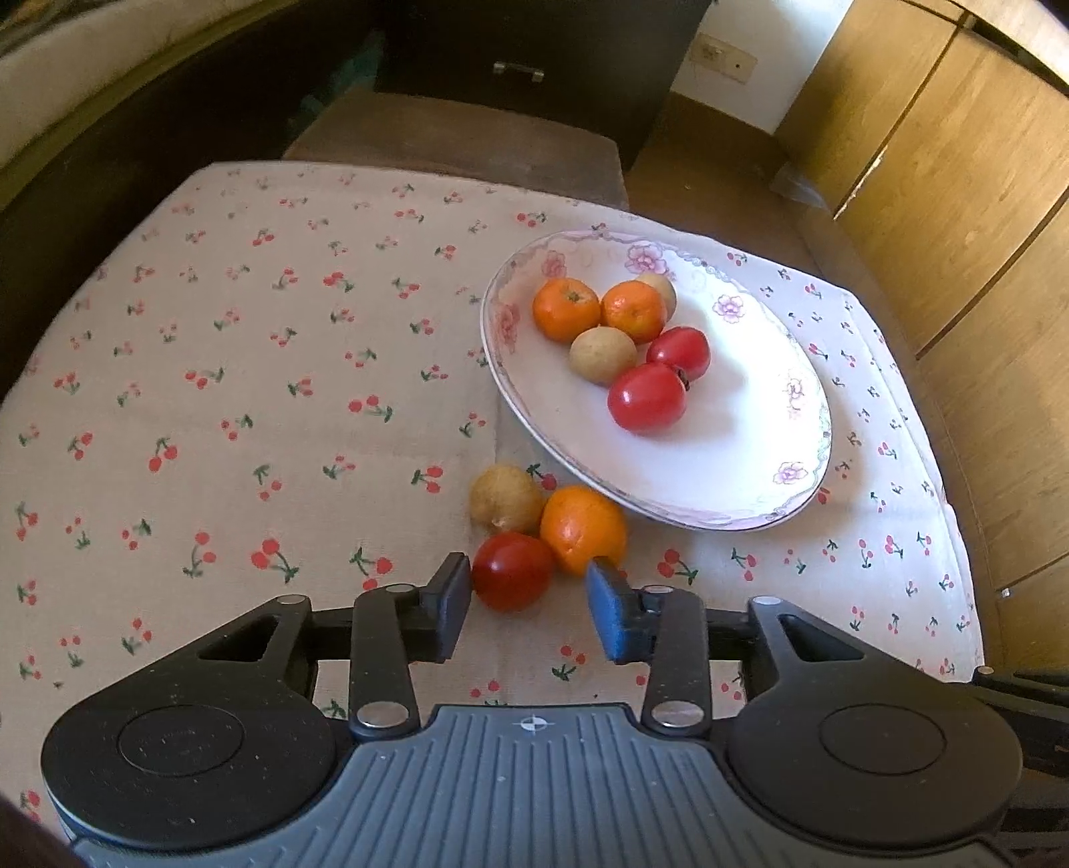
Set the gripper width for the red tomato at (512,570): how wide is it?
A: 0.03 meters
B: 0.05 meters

A

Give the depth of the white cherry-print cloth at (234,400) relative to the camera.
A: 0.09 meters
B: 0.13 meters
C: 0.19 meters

C

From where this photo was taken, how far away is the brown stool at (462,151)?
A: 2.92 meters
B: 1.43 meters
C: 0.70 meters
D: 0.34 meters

D

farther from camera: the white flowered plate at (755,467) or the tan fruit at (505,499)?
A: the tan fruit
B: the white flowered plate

B

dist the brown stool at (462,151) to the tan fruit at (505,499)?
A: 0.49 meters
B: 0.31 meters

B

